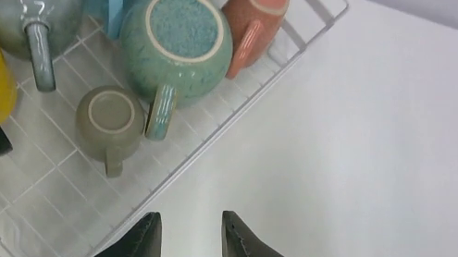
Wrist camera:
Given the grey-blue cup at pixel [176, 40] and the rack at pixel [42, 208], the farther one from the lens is the rack.
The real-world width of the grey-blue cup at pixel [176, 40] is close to 10.4 centimetres.
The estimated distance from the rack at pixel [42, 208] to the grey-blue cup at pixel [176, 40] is 21.7 centimetres.
